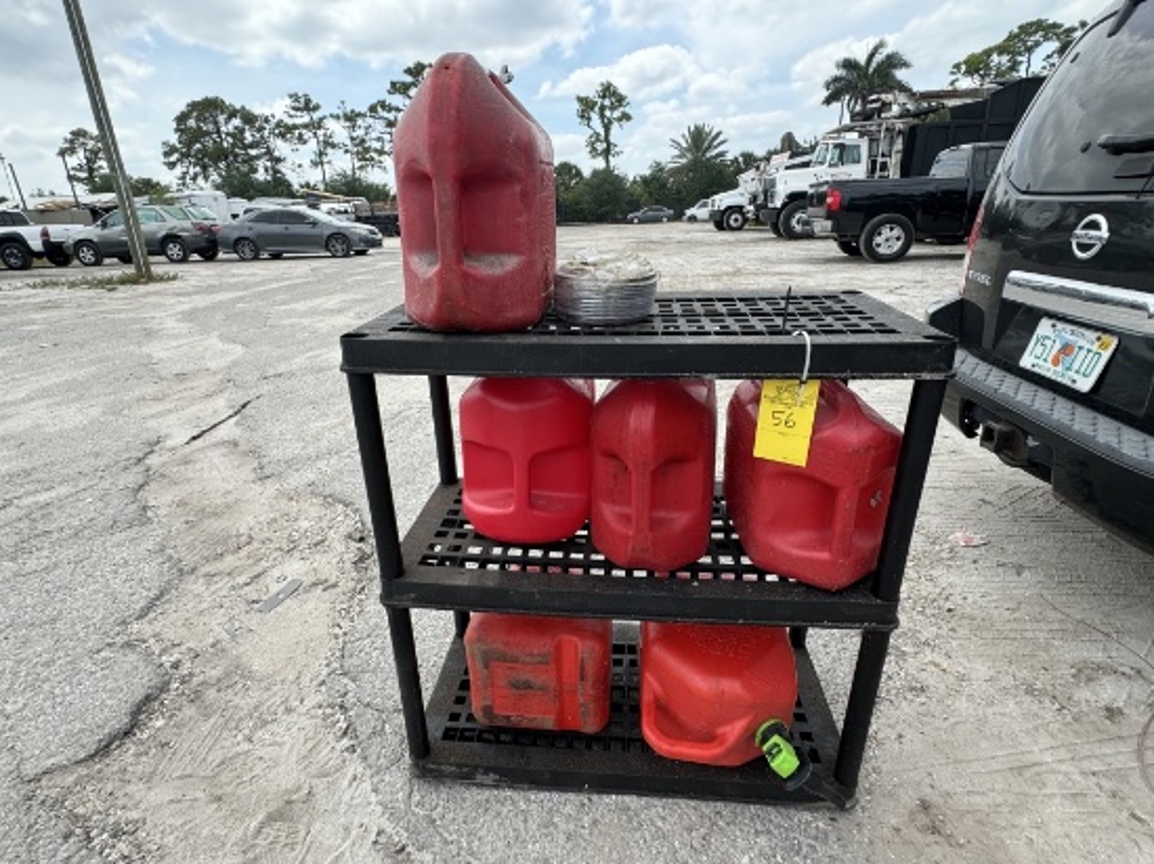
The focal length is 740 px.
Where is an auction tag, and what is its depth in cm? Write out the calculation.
Pixel: (785, 422)
Opposite edges: (779, 460), (794, 382)
Apparent size = sqrt((794 - 779)**2 + (460 - 382)**2) = 79 px
Real size ~ 14.4 cm
Depth = focal length * real size / apparent size = 740 * 14.4 / 79 = 134.9 cm
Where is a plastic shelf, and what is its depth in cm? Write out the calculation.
Pixel: (676, 342)
Opposite edges: (345, 351), (949, 338)
Apparent size = sqrt((949 - 345)**2 + (351 - 338)**2) = 604 px
Real size ~ 106.6 cm
Depth = focal length * real size / apparent size = 740 * 106.6 / 604 = 130.6 cm
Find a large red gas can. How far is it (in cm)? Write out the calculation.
Pixel: (473, 202)
Opposite edges: (460, 55), (485, 330)
Apparent size = sqrt((485 - 460)**2 + (330 - 55)**2) = 276 px
Real size ~ 48.6 cm
Depth = focal length * real size / apparent size = 740 * 48.6 / 276 = 130.3 cm
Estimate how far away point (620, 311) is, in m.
1.412
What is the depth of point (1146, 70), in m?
1.836
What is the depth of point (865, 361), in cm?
126.2
